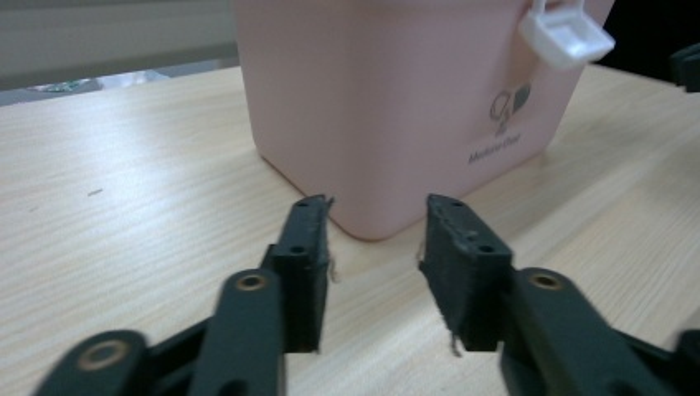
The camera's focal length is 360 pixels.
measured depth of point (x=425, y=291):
7 in
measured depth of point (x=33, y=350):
6 in
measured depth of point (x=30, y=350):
6 in
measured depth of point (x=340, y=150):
7 in
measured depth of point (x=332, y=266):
8 in
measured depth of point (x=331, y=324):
7 in
